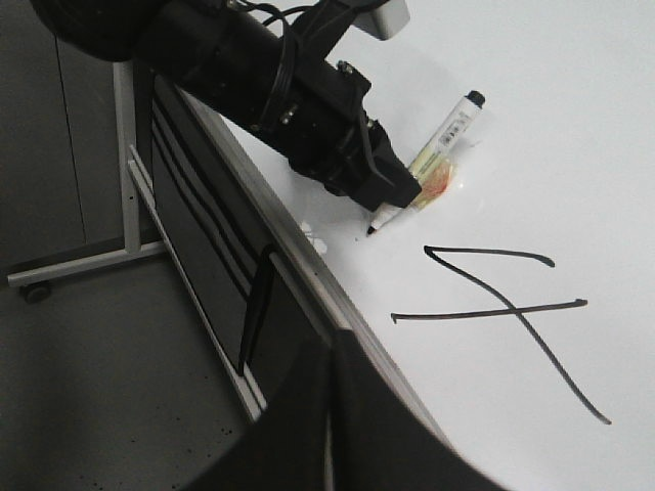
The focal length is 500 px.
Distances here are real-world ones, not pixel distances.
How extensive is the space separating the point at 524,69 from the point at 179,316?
1.128m

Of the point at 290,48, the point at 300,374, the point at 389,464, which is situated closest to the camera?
the point at 389,464

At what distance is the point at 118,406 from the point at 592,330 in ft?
3.574

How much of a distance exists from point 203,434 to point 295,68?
1046mm

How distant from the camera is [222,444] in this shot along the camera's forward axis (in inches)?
44.24

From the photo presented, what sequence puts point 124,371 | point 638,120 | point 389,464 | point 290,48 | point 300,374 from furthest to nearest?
point 124,371 > point 638,120 > point 290,48 > point 300,374 > point 389,464

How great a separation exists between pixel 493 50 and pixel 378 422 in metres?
0.388

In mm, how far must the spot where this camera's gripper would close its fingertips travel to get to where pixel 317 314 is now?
403

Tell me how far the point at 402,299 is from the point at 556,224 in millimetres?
116

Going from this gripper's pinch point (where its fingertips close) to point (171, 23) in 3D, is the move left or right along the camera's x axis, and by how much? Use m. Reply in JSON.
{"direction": "left", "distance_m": 0.077}

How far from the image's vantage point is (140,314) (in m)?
1.294

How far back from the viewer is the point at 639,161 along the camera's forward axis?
32.8cm

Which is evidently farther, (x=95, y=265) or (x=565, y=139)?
(x=95, y=265)

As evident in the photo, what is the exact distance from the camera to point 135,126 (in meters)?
1.029

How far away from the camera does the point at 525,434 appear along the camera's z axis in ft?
1.002

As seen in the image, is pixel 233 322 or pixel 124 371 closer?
pixel 233 322

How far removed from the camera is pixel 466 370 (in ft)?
1.088

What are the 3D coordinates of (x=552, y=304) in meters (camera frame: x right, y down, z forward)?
(0.141, 0.045, 0.323)

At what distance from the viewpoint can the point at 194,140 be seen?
675mm

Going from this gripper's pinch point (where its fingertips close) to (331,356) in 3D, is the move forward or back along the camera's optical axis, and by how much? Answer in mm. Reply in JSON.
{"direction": "back", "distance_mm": 18}

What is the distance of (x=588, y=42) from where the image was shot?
1.208ft

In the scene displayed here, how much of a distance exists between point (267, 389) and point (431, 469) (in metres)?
0.671

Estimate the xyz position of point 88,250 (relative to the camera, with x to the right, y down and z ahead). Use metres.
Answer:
(-0.606, 0.039, 1.257)

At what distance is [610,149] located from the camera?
338mm

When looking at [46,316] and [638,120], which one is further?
[46,316]

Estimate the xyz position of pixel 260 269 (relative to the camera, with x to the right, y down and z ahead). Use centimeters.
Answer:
(-8.4, 4.1, 59.0)

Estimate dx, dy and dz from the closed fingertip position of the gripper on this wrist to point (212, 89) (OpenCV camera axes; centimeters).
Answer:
(-6.4, -10.8, 14.7)
